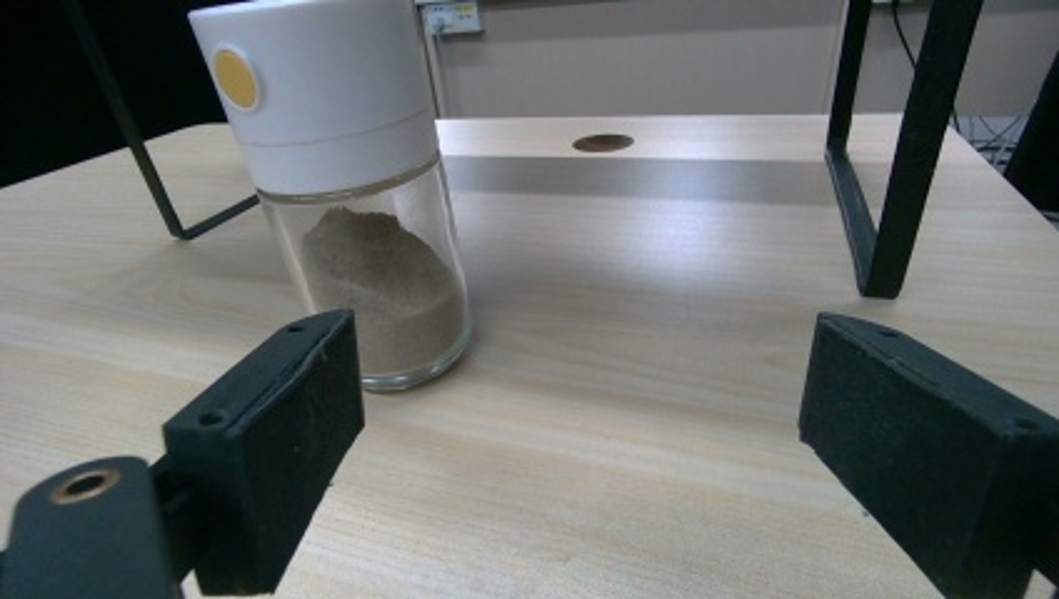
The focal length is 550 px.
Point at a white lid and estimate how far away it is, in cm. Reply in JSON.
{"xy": [313, 61], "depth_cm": 18.2}
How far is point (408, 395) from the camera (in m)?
0.253
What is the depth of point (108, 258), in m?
0.420
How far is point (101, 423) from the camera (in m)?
0.254
